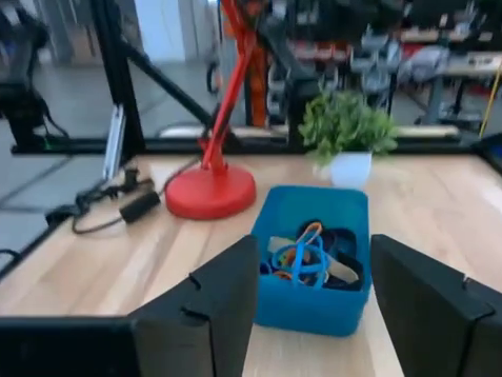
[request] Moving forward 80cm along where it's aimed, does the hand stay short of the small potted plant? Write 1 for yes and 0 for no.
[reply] 0
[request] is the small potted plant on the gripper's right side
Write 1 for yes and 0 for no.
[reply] 1
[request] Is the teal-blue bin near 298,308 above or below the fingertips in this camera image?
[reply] below
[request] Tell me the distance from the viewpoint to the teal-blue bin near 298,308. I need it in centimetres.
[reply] approximately 31.5cm
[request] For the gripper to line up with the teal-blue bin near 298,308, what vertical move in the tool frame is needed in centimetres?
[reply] 15.7cm down
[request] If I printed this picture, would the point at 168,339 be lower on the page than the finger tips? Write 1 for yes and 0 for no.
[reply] 1
